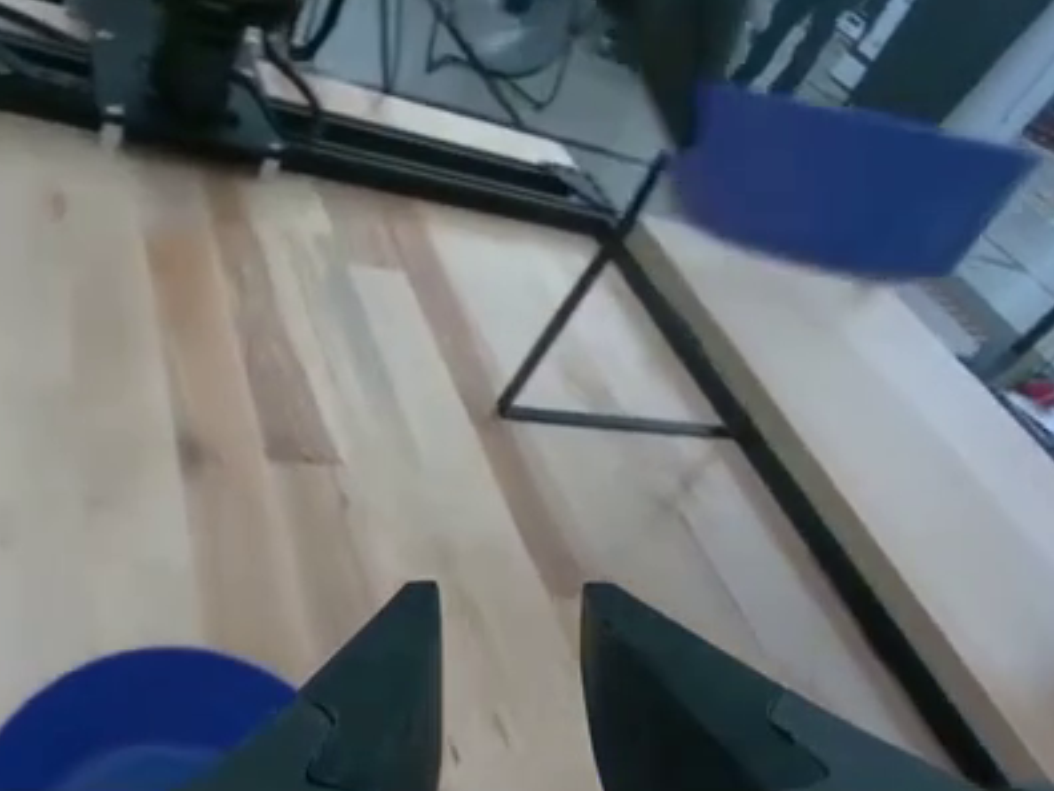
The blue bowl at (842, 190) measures 5 cm across.
